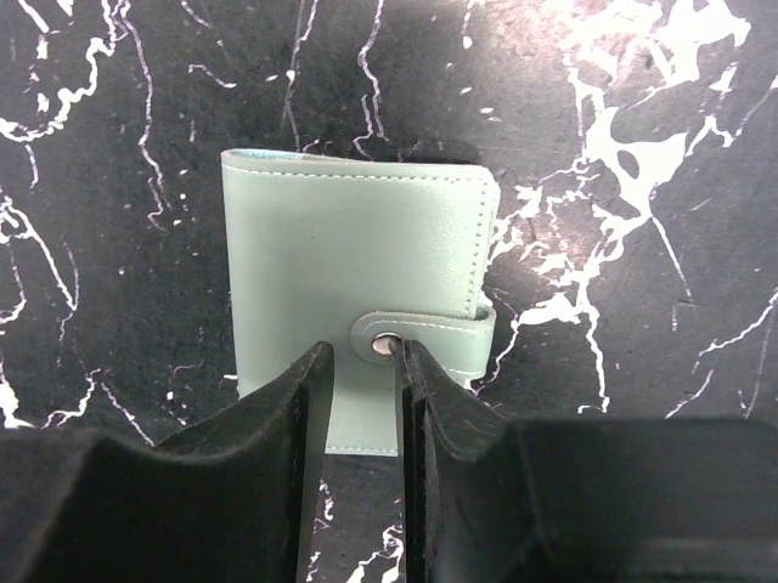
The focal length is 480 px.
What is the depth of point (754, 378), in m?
0.16
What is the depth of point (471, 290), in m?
0.14
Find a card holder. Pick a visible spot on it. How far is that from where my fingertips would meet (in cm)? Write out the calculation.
Where the fingertips would meet: at (363, 350), depth ≈ 14.9 cm
Card holder: at (353, 252), depth ≈ 13.5 cm
Ahead = object depth − fingertip depth = 13.5 − 14.9 = -1.4 cm
Right of the fingertips ≈ -0.2 cm
Down from the fingertips ≈ -2.9 cm
Distance = √(ahead² + right² + down²) = √((-1.4)² + (-0.2)² + (-2.9)²) = 3.2 cm
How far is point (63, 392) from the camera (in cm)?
18.8
